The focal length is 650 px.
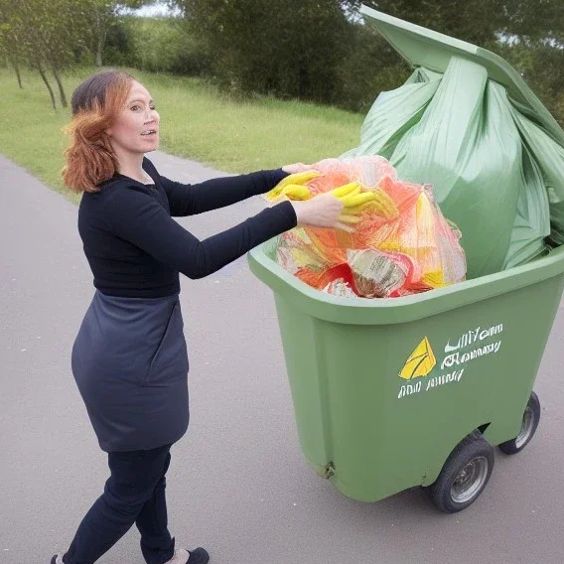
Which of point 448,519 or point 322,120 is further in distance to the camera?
point 322,120

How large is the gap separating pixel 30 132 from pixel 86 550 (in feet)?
33.2

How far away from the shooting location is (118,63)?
28597 millimetres

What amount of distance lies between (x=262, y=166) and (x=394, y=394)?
5.86 m

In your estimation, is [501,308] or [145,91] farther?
[501,308]

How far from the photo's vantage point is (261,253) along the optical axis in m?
2.10

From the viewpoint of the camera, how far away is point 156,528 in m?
2.16

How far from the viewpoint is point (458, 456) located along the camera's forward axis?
2.39 metres

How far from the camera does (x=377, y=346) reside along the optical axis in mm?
1887

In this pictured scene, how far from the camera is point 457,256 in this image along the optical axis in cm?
206

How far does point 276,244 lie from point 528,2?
784 inches

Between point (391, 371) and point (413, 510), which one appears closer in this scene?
point (391, 371)

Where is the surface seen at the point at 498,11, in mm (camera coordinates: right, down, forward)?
(6313, -7875, 18996)

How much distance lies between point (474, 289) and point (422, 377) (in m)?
0.33

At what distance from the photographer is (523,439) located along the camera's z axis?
287 cm

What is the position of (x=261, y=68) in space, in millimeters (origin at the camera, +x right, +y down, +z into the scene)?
(-602, -6311, 19114)

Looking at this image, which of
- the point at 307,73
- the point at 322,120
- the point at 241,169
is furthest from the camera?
the point at 307,73

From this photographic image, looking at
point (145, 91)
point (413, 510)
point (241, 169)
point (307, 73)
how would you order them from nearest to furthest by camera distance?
point (145, 91)
point (413, 510)
point (241, 169)
point (307, 73)

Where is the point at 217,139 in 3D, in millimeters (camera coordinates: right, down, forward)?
(-920, -2046, 9286)

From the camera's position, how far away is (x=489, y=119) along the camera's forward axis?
2.25 metres

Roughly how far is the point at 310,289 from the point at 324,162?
1.59 ft

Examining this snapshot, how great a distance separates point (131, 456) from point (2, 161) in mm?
8104

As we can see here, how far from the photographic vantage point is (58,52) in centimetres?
1425
